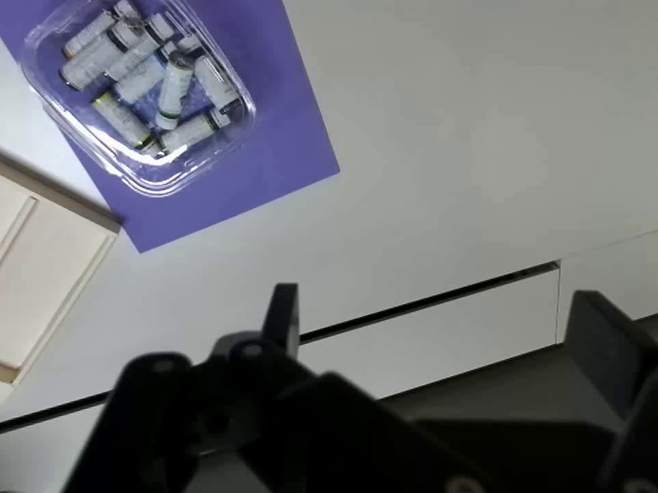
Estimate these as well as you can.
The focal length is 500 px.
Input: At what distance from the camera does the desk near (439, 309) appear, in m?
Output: approximately 0.762 m
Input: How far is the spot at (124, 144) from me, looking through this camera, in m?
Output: approximately 0.532 m
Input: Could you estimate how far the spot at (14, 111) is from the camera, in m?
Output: approximately 0.511 m
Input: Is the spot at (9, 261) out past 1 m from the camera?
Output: no
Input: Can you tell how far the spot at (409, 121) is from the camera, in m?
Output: approximately 0.607 m
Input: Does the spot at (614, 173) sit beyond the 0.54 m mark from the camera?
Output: yes
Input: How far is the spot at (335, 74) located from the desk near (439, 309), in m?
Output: approximately 0.385 m
